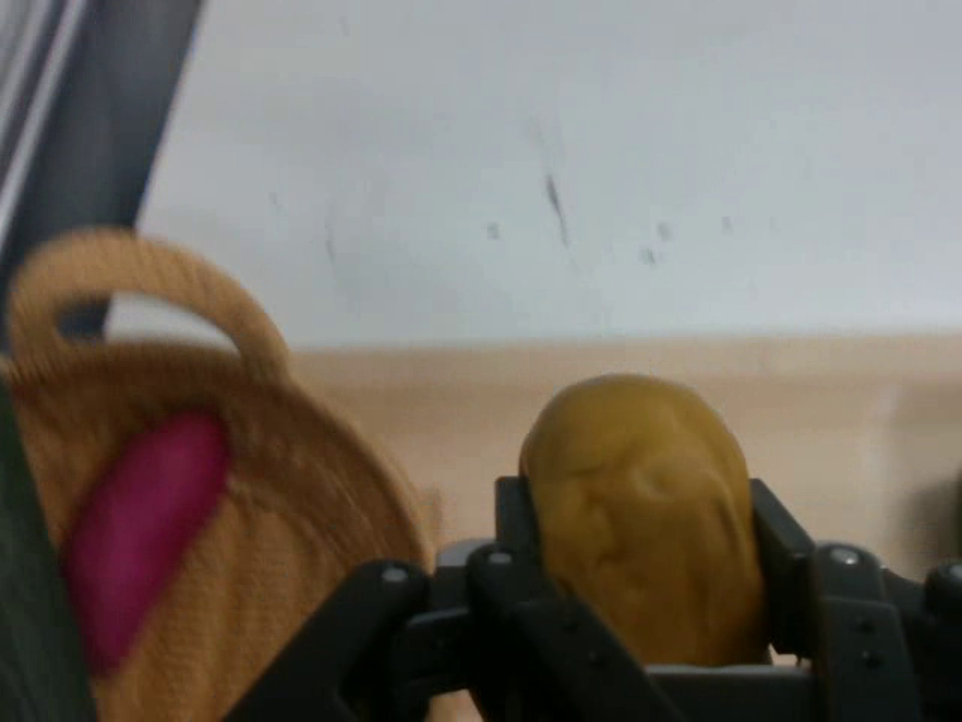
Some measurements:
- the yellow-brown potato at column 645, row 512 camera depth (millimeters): 150
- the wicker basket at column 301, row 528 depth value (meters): 0.382
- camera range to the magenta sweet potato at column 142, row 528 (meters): 0.355
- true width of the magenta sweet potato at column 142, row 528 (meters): 0.044
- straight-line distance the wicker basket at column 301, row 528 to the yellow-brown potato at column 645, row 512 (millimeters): 257
